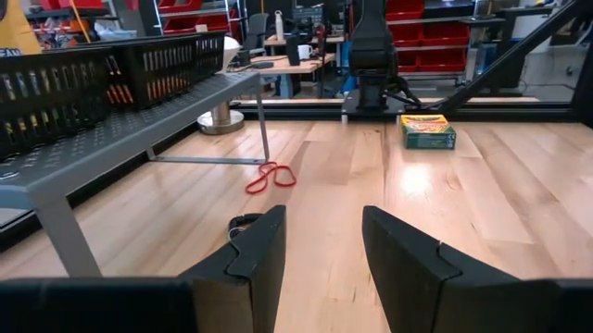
With respect to the gripper, is the grey perforated metal stand seen at (x=46, y=174) located on the left or on the right? left
how far ahead along the gripper direction is the grey perforated metal stand seen at (x=46, y=174)
Give it in inches. 1.7
